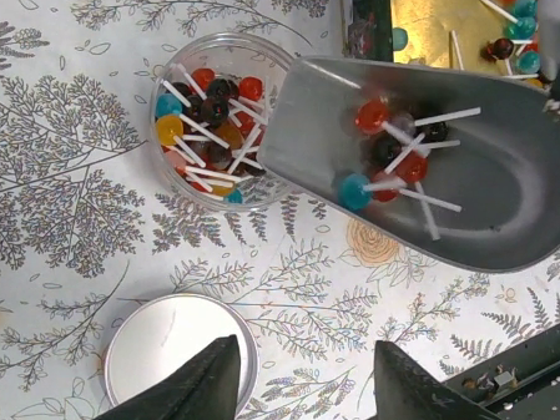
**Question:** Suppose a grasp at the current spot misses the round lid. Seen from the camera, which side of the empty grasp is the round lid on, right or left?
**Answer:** left

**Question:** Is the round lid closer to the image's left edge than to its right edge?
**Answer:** yes

